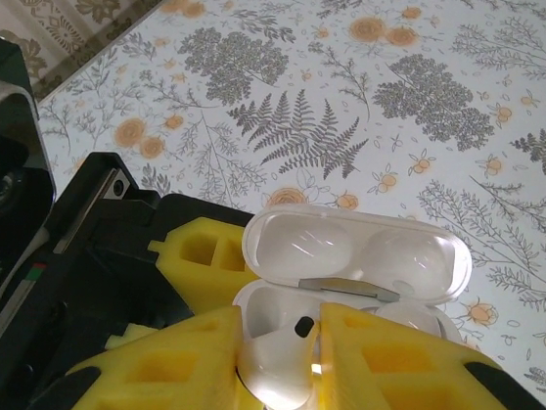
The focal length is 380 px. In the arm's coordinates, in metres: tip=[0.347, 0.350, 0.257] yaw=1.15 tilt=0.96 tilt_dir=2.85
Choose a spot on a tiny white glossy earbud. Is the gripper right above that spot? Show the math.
Tiny white glossy earbud: at (271, 379)
Spot straight below the gripper: (280, 323)
Error right in the image ≈ 0.000 m
Error up in the image ≈ -0.012 m
Image right, in the arm's axes = (cos(yaw), sin(yaw)) = (cos(1.15), sin(1.15)) = (0.408, 0.913)
Image up, in the arm's axes = (-sin(yaw), cos(yaw)) = (-0.913, 0.408)
Move = error right × image right + error up × image up = 0.000 × (0.408, 0.913) + (-0.012) × (-0.913, 0.408) = (0.011, -0.005) m
Target = tip + move = (0.347, 0.350) + (0.011, -0.005) = (0.358, 0.345) m
Distance to move = √(0.011² + (-0.005)²) = 0.012 m
Lined up (within 0.02 m)? 0.012 < 0.02, so yes
